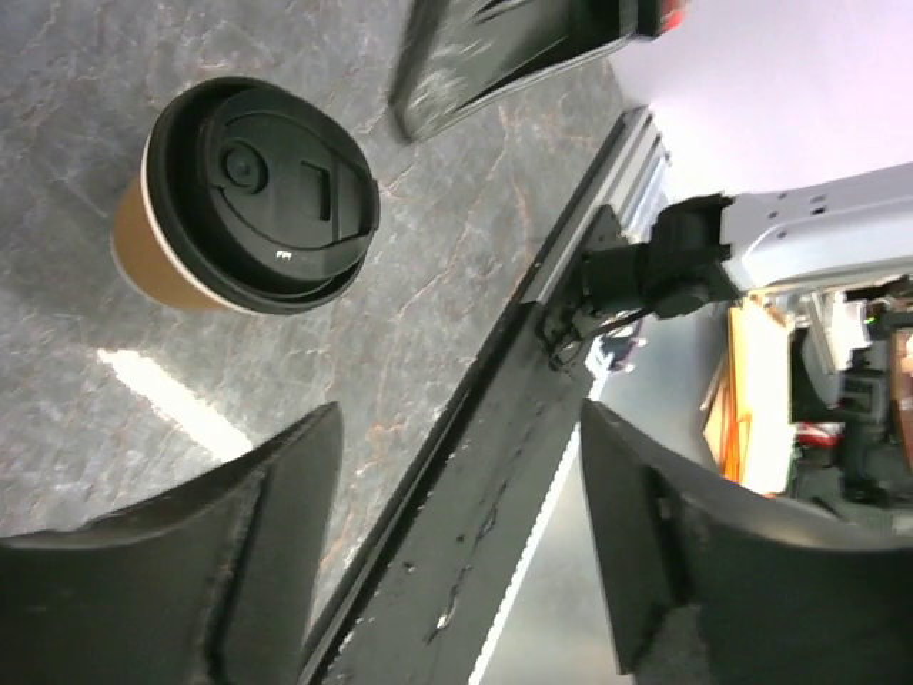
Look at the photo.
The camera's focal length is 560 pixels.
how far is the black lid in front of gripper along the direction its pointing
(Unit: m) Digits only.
0.083
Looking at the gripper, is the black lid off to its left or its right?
left
